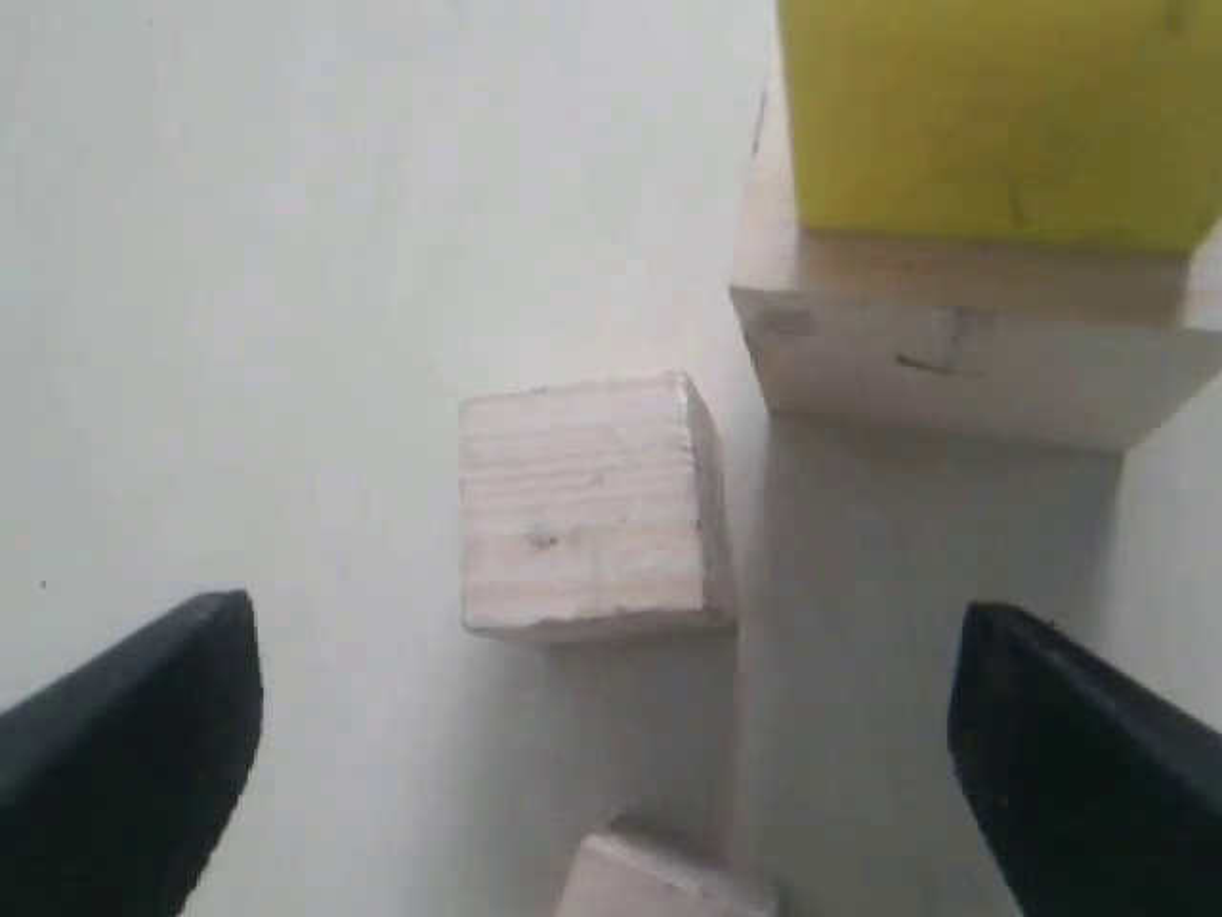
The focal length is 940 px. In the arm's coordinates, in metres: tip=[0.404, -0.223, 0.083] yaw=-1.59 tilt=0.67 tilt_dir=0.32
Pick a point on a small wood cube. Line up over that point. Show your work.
Small wood cube: at (625, 874)
Where the gripper would land: (729, 670)
Error right in the picture ~ -0.016 m
Error up in the picture ~ -0.036 m
Picture right, in the arm's axes = (cos(yaw), sin(yaw)) = (cos(-1.59), sin(-1.59)) = (-0.019, -1.000)
Picture up, in the arm's axes = (-sin(yaw), cos(yaw)) = (1.000, -0.019)
Move = error right * picture right + error up * picture up = -0.016 * (-0.019, -1.000) + (-0.036) * (1.000, -0.019) = (-0.036, 0.017) m
Target = tip + move = (0.404, -0.223) + (-0.036, 0.017) = (0.368, -0.206) m
Length of the move = sqrt((-0.036)**2 + 0.017**2) = 0.040 m
Lined up before the move (within 0.02 m)? 0.040 >= 0.02, so no
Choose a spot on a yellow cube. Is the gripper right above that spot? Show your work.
Yellow cube: at (1058, 123)
Where the gripper would land: (729, 670)
Error right in the picture ~ 0.057 m
Error up in the picture ~ 0.065 m
Picture right, in the arm's axes = (cos(yaw), sin(yaw)) = (cos(-1.59), sin(-1.59)) = (-0.019, -1.000)
Picture up, in the arm's axes = (-sin(yaw), cos(yaw)) = (1.000, -0.019)
Move = error right * picture right + error up * picture up = 0.057 * (-0.019, -1.000) + 0.065 * (1.000, -0.019) = (0.064, -0.058) m
Target = tip + move = (0.404, -0.223) + (0.064, -0.058) = (0.468, -0.281) m
Length of the move = sqrt(0.064**2 + (-0.058)**2) = 0.086 m
Lined up (within 0.02 m)? 0.086 >= 0.02, so no
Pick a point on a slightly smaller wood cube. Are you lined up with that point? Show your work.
Slightly smaller wood cube: at (592, 482)
Where the gripper would land: (729, 670)
Error right in the picture ~ -0.021 m
Error up in the picture ~ 0.036 m
Picture right, in the arm's axes = (cos(yaw), sin(yaw)) = (cos(-1.59), sin(-1.59)) = (-0.019, -1.000)
Picture up, in the arm's axes = (-sin(yaw), cos(yaw)) = (1.000, -0.019)
Move = error right * picture right + error up * picture up = -0.021 * (-0.019, -1.000) + 0.036 * (1.000, -0.019) = (0.036, 0.020) m
Target = tip + move = (0.404, -0.223) + (0.036, 0.020) = (0.440, -0.203) m
Length of the move = sqrt(0.036**2 + 0.020**2) = 0.041 m
Lined up (within 0.02 m)? 0.041 >= 0.02, so no
